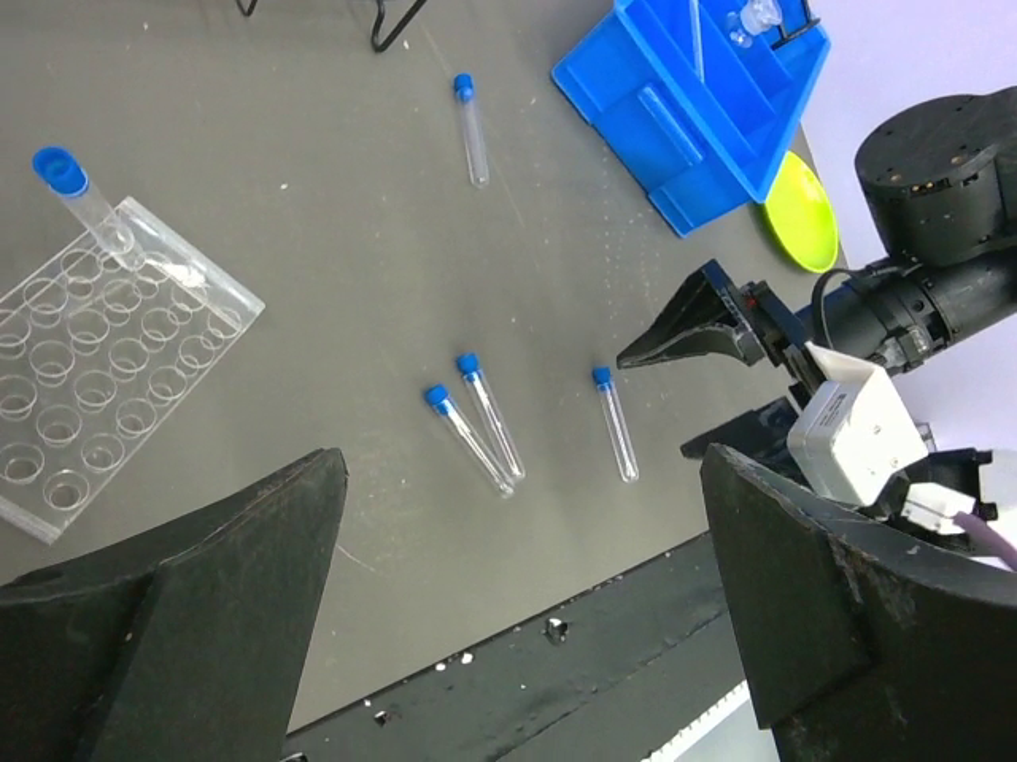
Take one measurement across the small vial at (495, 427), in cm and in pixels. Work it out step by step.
Actual size ≈ 8.8 cm
Opposite edges: (464, 354), (518, 479)
Size in the image = √((518 - 464)² + (479 - 354)²) = 136 px
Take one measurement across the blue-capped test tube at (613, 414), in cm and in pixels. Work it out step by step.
Actual size ≈ 8.8 cm
Opposite edges: (600, 367), (632, 480)
Size in the image = √((632 - 600)² + (480 - 367)²) = 117 px
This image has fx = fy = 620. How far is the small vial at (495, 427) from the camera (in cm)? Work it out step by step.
Depth = focal length × actual size / size in the image = 620 × 8.8 / 136 = 40.1 cm
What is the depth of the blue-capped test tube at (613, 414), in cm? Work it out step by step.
Depth = focal length × actual size / size in the image = 620 × 8.8 / 117 = 46.6 cm
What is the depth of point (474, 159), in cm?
44.7
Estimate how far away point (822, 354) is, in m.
0.29
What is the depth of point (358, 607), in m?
0.33
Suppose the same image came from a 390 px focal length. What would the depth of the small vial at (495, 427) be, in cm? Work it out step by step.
Depth = focal length × actual size / size in the image = 390 × 8.8 / 136 = 25.2 cm
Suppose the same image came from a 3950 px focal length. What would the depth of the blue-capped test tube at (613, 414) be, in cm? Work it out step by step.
Depth = focal length × actual size / size in the image = 3950 × 8.8 / 117 = 297.1 cm
